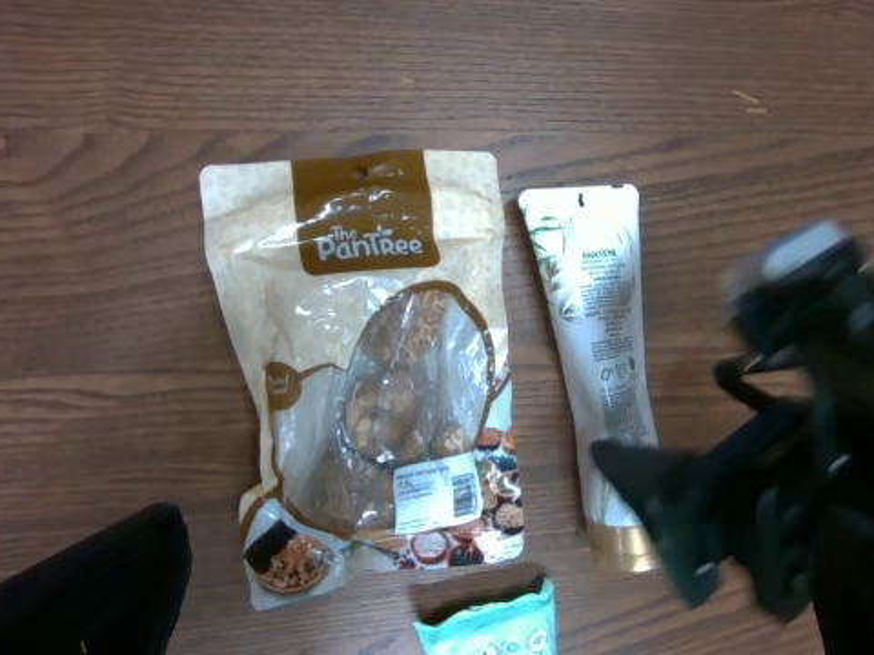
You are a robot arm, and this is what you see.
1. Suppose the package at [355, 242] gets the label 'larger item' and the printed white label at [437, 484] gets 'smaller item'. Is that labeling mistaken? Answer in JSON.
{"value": "no"}
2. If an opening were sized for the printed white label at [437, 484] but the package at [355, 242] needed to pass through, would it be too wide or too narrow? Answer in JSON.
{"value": "too narrow"}
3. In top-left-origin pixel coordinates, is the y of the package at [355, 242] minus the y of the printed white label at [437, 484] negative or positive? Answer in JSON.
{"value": "negative"}
